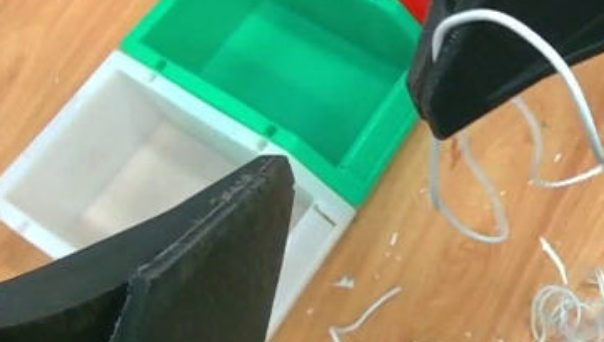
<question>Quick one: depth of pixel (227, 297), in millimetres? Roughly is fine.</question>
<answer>Approximately 120 millimeters.</answer>
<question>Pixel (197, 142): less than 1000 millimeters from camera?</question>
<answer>Yes.</answer>
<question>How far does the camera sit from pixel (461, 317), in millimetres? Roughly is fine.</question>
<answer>Approximately 460 millimeters.</answer>
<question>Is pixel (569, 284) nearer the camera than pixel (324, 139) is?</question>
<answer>Yes.</answer>
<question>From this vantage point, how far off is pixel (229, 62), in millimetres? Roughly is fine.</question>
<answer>Approximately 561 millimeters.</answer>
